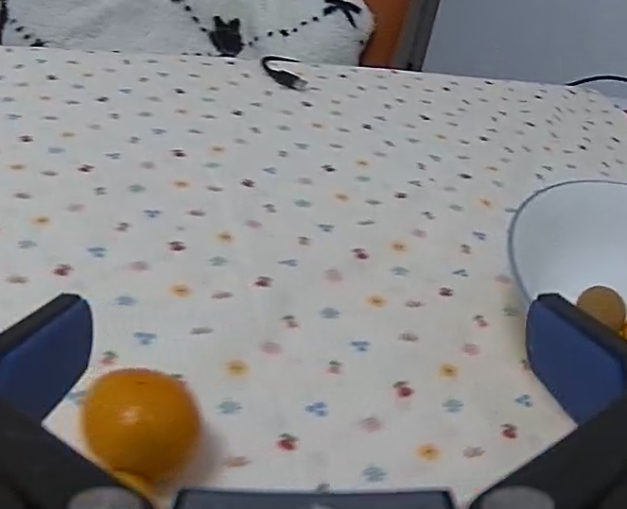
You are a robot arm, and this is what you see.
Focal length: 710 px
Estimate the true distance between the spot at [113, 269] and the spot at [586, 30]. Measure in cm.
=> ~124.2 centimeters
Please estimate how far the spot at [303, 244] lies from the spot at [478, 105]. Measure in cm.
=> ~26.2 centimeters
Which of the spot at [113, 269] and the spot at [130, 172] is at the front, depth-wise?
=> The spot at [113, 269]
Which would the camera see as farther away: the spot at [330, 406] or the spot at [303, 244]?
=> The spot at [303, 244]
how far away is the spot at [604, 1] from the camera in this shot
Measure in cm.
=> ~121.8 centimeters
